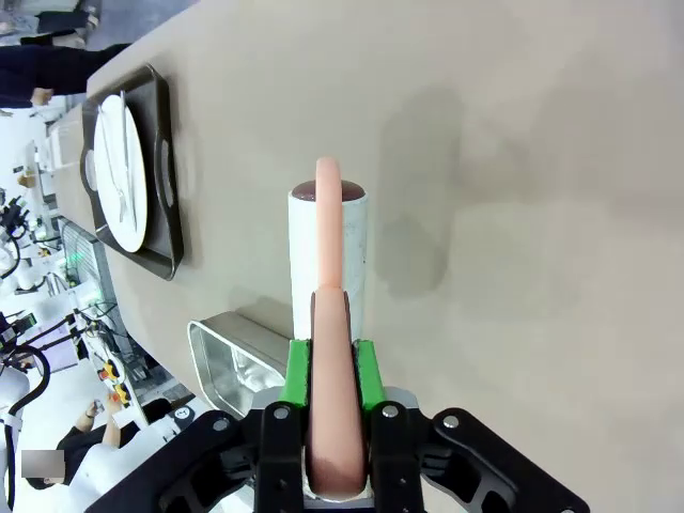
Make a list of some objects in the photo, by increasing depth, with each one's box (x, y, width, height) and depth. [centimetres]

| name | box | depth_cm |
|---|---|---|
| white cylindrical container | [289, 182, 79, 159] | 18.3 |
| black tray | [80, 65, 104, 215] | 53.2 |
| white plate | [94, 95, 53, 157] | 55.5 |

